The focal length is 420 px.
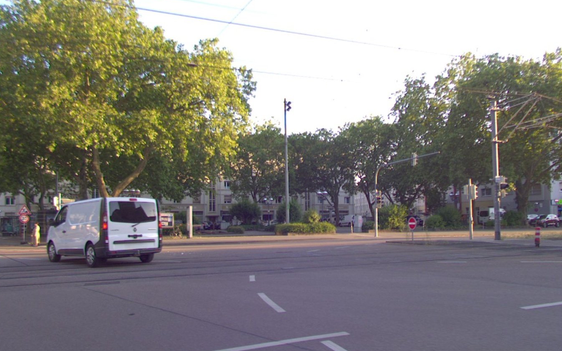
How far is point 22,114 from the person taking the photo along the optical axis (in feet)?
92.0

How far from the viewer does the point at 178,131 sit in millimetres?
32269

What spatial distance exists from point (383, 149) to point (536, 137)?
25.2 meters

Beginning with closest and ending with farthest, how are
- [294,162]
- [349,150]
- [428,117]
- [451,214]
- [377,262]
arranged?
[377,262] < [451,214] < [428,117] < [349,150] < [294,162]

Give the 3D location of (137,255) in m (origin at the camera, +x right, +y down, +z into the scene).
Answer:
(-3.84, 2.10, 11.13)

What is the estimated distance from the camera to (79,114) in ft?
86.3

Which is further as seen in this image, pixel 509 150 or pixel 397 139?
pixel 397 139

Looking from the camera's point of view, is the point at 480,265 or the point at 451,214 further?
the point at 451,214

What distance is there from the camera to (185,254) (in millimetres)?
16957

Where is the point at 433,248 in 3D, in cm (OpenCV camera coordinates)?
(650, 300, 1724)

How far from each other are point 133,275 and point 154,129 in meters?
21.8

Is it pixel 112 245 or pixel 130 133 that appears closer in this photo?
pixel 112 245

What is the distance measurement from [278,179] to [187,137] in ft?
101

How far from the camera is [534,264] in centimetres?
1077

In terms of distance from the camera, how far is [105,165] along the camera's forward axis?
3879 cm

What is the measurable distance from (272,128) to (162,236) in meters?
54.8

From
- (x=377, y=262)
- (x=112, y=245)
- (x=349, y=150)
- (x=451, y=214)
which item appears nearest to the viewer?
(x=112, y=245)

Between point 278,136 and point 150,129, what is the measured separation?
128ft

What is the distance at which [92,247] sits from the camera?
38.4ft

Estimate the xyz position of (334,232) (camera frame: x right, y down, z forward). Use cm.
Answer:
(468, 489, 3620)

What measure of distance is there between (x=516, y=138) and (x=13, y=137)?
4558 cm

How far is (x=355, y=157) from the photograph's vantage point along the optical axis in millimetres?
72031

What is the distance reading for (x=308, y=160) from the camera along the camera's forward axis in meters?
66.8
